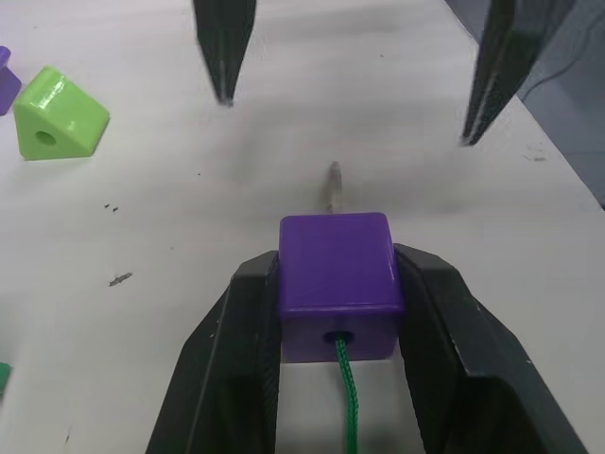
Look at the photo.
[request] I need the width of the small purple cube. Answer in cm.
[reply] Around 2.7 centimeters, I'd say.
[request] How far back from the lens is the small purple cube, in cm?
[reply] 8.4 centimeters from the camera.
